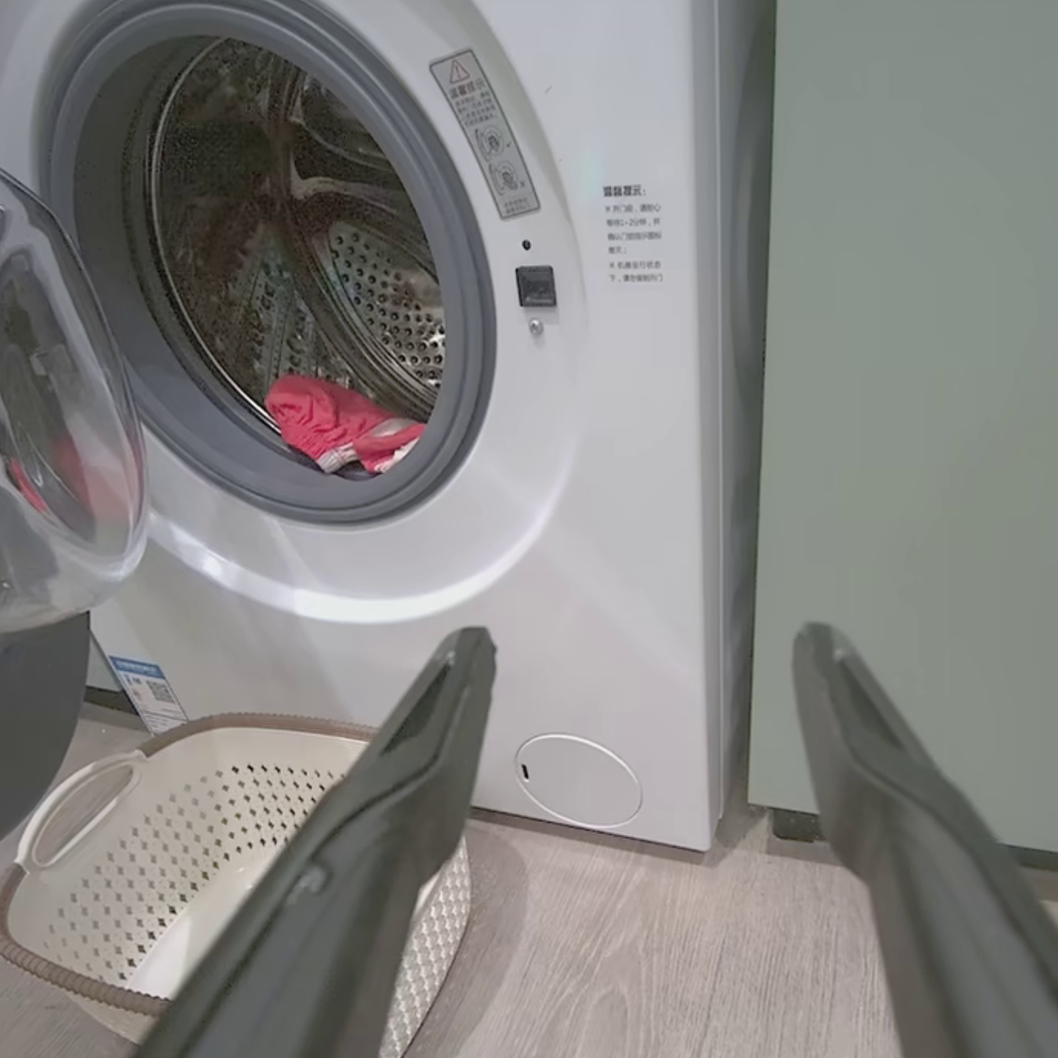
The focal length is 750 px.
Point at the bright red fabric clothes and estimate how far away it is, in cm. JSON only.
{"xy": [330, 421], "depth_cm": 64.0}
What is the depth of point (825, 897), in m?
0.66
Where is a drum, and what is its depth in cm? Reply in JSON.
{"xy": [330, 267], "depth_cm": 82.5}
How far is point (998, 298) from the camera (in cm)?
38.7
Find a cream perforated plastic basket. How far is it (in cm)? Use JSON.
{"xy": [194, 837], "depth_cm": 67.5}
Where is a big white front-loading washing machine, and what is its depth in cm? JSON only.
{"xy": [608, 484], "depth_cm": 48.8}
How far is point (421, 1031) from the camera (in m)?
0.57
